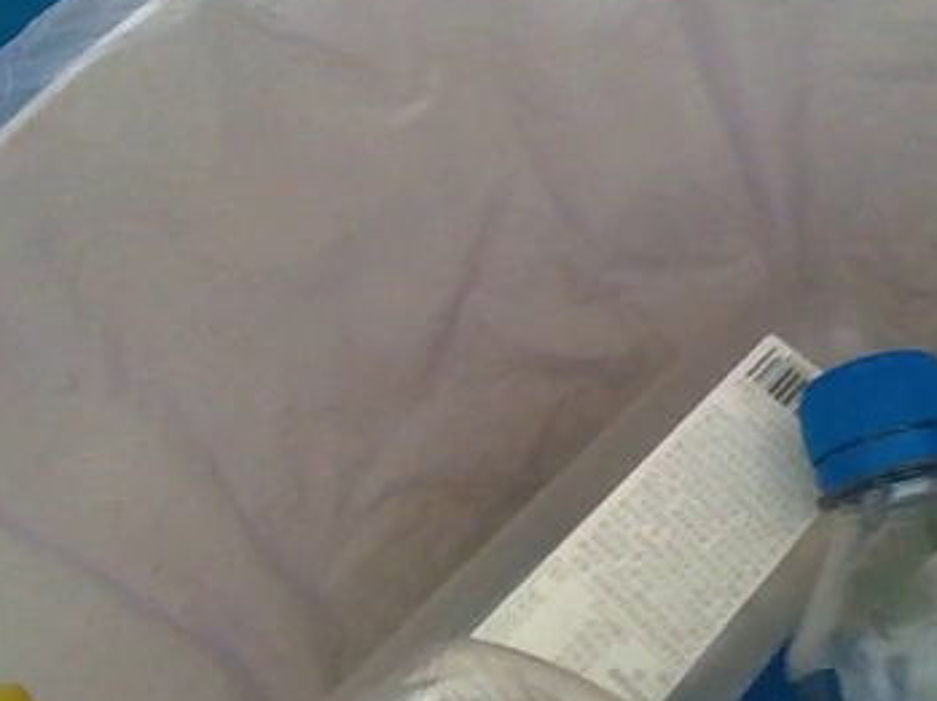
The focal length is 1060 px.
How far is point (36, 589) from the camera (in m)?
0.180
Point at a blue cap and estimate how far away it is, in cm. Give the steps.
Pixel: (887, 417)
Opposite edges: (867, 354), (901, 479)
Span in the image = √((901 − 867)² + (479 − 354)²) = 130 px
True span ≈ 2.3 cm
Distance from the camera = focal length × true span ÷ span in the image = 1060 × 2.3 ÷ 130 = 18.8 cm
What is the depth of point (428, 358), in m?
0.250
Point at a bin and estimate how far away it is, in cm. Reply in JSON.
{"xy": [371, 213], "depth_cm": 21.5}
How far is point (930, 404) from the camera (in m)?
0.182
